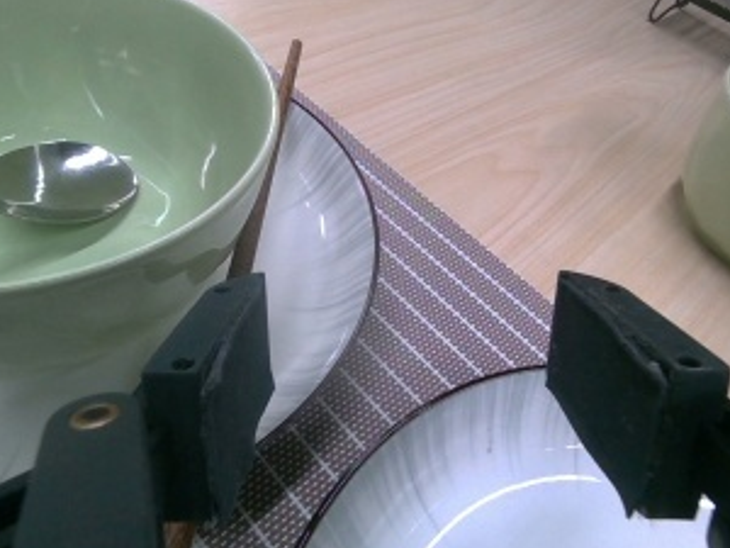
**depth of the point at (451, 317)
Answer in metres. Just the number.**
0.201

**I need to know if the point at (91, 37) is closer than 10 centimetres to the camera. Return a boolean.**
False

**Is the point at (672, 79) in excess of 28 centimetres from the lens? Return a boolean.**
True

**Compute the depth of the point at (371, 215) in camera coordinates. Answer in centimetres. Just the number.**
17.9

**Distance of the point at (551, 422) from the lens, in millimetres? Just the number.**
149

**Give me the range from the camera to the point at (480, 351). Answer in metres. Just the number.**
0.193

